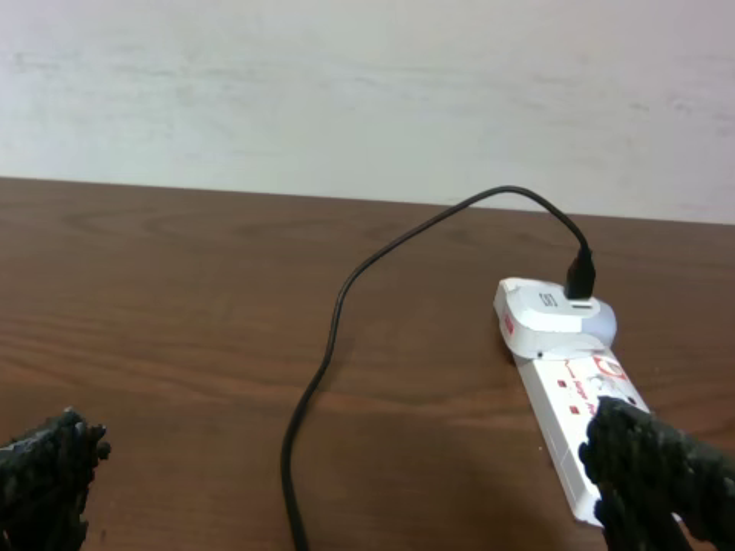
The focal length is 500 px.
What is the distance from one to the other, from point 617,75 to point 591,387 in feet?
1.260

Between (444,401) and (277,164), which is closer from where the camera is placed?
(444,401)

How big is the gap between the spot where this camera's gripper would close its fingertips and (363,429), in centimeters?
22.3

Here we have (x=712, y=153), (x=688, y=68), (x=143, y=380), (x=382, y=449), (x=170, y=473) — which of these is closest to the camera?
(x=170, y=473)

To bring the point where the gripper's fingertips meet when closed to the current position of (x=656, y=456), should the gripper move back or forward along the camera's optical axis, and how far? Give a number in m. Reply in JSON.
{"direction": "back", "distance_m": 0.017}

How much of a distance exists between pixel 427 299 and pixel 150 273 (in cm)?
25.2

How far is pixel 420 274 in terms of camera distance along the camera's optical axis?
47.1 centimetres

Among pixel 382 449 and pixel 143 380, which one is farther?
pixel 143 380

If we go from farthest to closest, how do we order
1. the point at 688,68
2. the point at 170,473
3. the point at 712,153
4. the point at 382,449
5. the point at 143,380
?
1. the point at 712,153
2. the point at 688,68
3. the point at 143,380
4. the point at 382,449
5. the point at 170,473

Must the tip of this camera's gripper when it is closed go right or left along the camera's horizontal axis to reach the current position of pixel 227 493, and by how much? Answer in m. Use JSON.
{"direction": "left", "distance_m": 0.068}

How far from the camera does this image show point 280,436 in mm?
298

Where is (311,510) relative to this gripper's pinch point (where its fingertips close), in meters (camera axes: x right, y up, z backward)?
(-0.021, -0.089, -0.164)

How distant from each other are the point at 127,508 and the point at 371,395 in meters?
0.159

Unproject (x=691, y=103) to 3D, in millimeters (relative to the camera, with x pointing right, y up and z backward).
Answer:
(347, 186, -561)

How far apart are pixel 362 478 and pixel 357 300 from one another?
17.5 cm

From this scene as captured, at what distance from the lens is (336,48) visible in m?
0.530

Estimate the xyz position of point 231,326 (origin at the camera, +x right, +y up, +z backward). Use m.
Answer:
(-0.107, -0.040, -0.384)

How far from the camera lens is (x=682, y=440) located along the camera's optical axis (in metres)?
0.078

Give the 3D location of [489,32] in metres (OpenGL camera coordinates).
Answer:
(0.125, 0.252, -0.524)

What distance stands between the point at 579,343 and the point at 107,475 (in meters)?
0.297

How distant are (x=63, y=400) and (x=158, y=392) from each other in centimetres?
6.1

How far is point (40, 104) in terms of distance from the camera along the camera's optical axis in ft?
1.809

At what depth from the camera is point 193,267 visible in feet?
1.491

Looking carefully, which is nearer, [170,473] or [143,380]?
[170,473]

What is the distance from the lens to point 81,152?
1.908 feet

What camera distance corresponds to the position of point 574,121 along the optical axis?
57.2 centimetres

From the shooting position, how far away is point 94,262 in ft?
1.475
